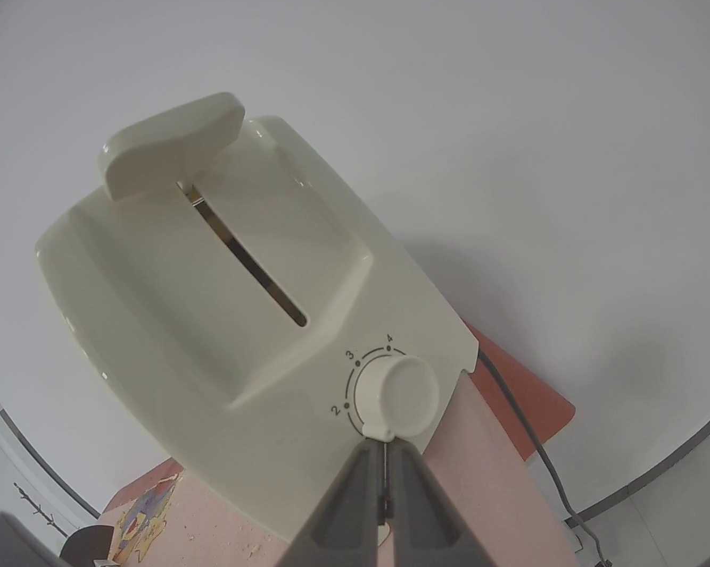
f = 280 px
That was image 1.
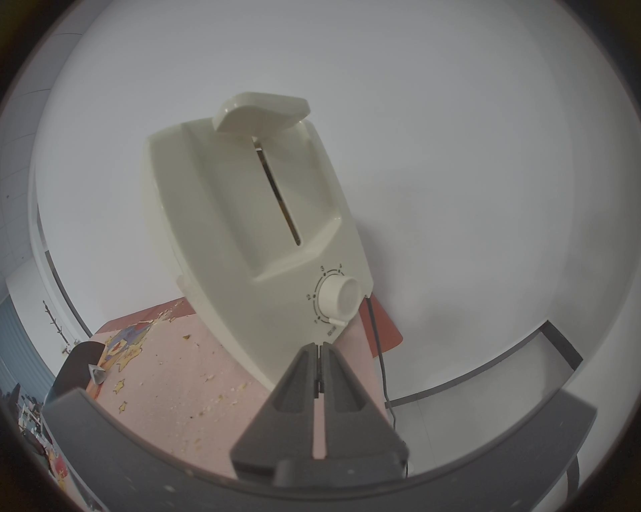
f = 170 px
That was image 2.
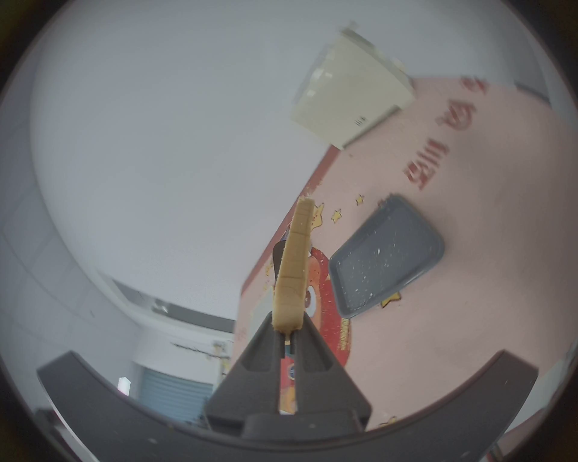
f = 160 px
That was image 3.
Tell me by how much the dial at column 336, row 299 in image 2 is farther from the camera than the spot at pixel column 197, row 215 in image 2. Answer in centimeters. 3.7
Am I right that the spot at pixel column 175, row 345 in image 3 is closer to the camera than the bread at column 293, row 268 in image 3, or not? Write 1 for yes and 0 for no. 0
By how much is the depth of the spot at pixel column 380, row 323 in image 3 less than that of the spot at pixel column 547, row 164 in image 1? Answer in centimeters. 6.7
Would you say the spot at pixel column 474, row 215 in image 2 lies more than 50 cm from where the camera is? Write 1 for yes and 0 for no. 0
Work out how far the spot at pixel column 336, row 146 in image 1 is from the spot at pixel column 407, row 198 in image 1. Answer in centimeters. 8.2
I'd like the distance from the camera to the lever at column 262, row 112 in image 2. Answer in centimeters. 6.2
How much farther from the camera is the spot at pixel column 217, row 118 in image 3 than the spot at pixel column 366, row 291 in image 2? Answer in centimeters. 23.0
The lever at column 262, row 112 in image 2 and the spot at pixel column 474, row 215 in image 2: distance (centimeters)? 36.6
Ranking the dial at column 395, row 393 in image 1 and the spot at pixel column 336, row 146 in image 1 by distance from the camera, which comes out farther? spot at pixel column 336, row 146 in image 1
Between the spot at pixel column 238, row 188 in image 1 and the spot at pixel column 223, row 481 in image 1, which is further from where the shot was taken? spot at pixel column 238, row 188 in image 1
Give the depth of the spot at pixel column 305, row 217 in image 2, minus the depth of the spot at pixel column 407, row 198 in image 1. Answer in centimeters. -14.7
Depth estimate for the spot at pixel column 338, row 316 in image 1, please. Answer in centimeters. 9.9
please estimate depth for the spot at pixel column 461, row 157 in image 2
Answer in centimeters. 21.6
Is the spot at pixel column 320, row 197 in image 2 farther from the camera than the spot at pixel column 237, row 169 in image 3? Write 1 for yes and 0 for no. 0
